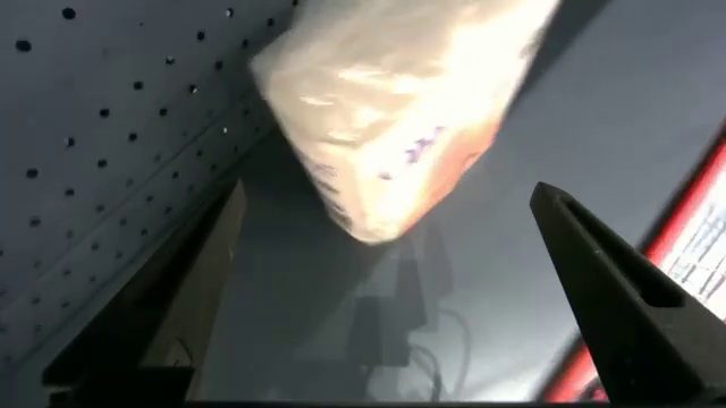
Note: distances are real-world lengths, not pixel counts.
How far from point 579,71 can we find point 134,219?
415 mm

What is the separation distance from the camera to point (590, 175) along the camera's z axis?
29.7cm

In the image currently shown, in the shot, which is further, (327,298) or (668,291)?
(327,298)

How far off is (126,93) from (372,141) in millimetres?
179

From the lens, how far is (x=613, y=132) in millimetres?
306

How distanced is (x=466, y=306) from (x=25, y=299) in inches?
13.24

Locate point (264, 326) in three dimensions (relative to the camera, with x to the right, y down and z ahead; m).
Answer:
(-0.078, 0.095, 0.292)

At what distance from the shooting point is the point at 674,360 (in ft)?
0.22

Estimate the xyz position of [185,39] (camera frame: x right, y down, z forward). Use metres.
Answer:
(-0.122, -0.117, 0.250)

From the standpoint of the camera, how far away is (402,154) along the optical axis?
201mm

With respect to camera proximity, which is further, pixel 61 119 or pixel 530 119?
pixel 530 119

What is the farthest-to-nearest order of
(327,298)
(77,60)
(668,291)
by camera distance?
(327,298), (77,60), (668,291)

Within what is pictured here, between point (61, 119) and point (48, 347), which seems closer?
point (61, 119)

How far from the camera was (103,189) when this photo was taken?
0.27 meters

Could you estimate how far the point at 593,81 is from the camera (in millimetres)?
327

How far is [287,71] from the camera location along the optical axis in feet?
0.58

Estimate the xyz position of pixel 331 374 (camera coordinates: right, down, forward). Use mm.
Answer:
(-22, 125, 273)

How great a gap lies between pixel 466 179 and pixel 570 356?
15.3 cm

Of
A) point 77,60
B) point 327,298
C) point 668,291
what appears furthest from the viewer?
point 327,298

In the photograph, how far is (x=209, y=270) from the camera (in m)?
0.10

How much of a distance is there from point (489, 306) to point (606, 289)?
7.86 inches

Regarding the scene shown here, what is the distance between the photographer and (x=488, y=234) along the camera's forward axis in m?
0.29

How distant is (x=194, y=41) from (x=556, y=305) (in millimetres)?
323
